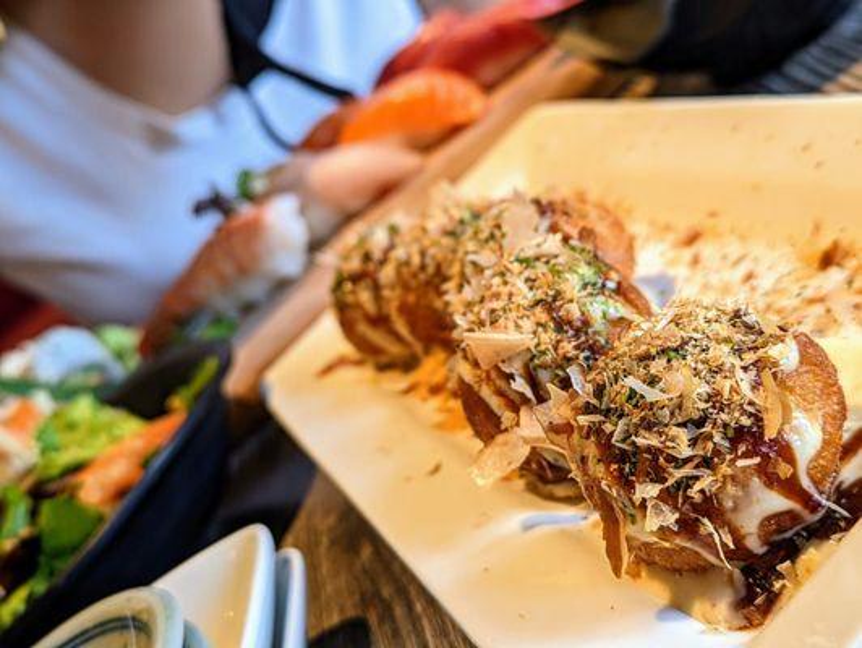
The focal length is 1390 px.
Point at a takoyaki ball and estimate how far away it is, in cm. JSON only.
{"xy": [707, 438], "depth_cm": 24.0}
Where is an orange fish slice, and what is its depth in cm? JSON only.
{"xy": [417, 109], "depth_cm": 47.5}
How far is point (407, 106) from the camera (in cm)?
48.0
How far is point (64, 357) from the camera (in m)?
0.512
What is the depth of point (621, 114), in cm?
35.3
